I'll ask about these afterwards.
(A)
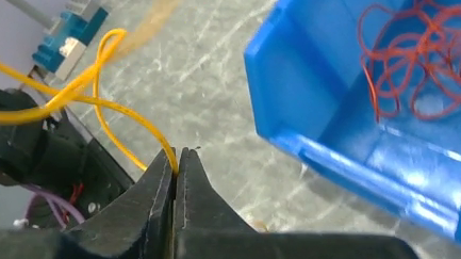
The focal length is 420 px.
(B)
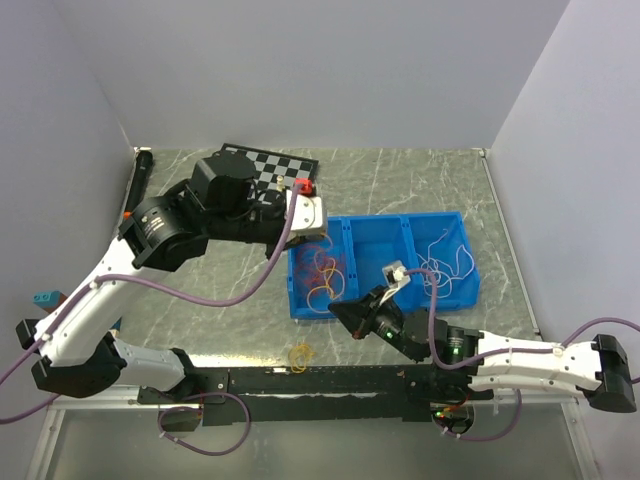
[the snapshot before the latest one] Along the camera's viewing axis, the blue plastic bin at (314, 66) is 0.302 m out.
